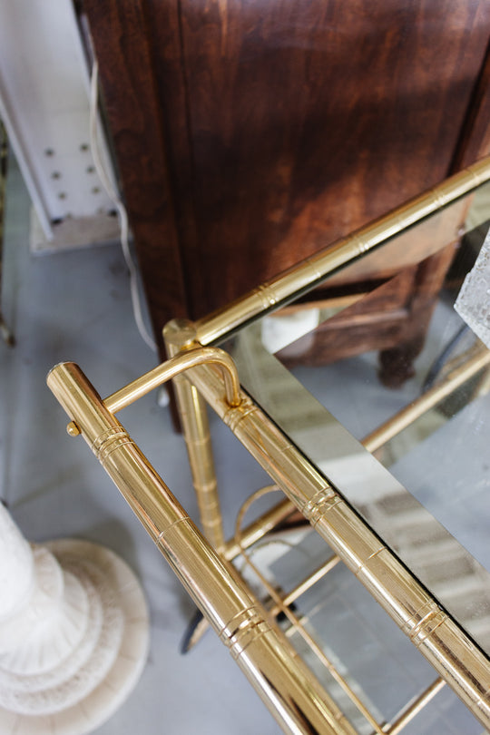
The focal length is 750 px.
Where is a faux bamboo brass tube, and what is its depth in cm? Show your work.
Position in the image: (196, 434)
Opposite edges: (174, 319), (220, 550)
Size in the image = √((220 - 174)² + (550 - 319)²) = 236 px
Physical size ≈ 25.0 cm
Depth = focal length × physical size / size in the image = 750 × 25.0 / 236 = 79.4 cm
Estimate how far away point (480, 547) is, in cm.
65.3
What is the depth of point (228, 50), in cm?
86.3
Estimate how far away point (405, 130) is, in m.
1.005
